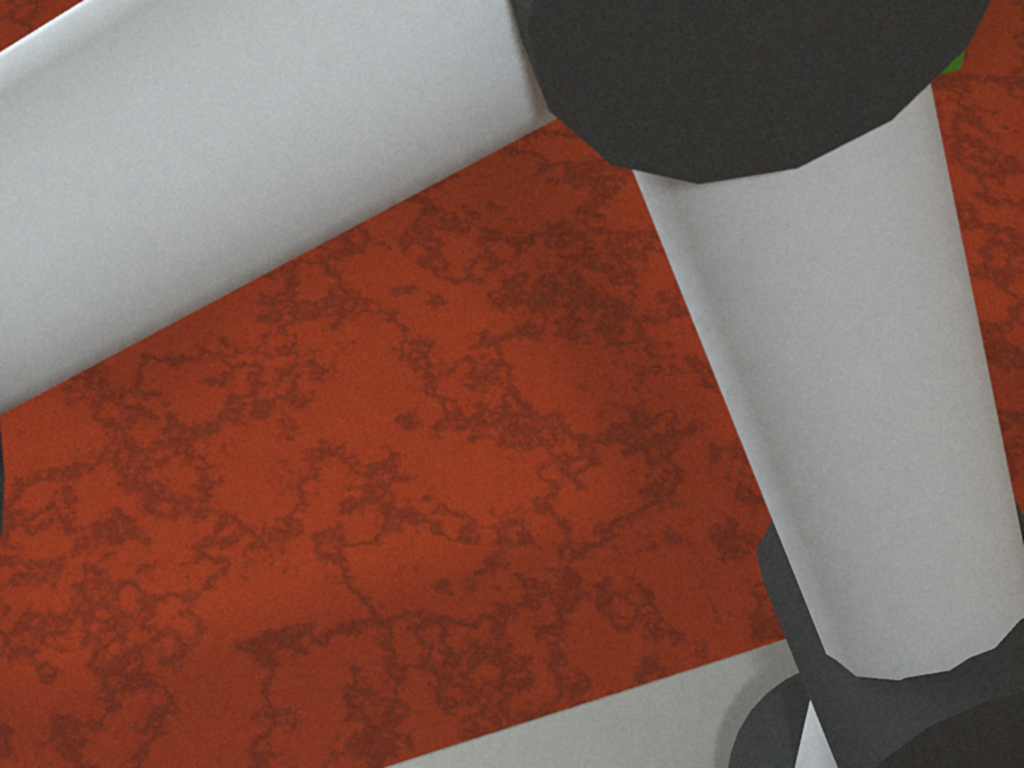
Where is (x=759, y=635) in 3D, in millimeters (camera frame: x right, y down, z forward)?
(206, 210, 1546)

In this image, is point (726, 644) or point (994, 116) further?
point (994, 116)

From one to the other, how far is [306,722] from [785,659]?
2.521 feet

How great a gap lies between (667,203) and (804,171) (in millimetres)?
37

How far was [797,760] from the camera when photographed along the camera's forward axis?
0.71 metres

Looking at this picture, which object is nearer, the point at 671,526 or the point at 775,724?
the point at 775,724

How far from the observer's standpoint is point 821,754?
0.67 metres

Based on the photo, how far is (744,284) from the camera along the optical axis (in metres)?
0.43

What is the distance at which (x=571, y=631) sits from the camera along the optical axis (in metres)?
1.55

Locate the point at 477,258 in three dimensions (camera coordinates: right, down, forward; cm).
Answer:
(-3.4, -12.4, 183.8)

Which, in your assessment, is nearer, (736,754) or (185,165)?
(185,165)

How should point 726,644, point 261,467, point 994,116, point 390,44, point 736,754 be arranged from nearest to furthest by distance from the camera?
point 390,44
point 736,754
point 726,644
point 261,467
point 994,116

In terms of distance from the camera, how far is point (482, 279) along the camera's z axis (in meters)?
1.82

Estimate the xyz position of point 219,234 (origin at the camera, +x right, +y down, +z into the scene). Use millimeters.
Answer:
(-62, -32, 391)

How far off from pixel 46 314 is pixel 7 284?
0.01 m

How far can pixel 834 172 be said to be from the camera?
0.40m

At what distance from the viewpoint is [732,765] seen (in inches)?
28.51

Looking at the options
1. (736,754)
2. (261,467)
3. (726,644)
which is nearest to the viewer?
(736,754)

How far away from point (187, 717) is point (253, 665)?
0.07m

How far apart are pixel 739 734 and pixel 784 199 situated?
375 millimetres

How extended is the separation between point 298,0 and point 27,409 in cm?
140.8

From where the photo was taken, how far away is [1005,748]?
0.60m

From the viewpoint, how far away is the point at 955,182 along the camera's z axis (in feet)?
6.26
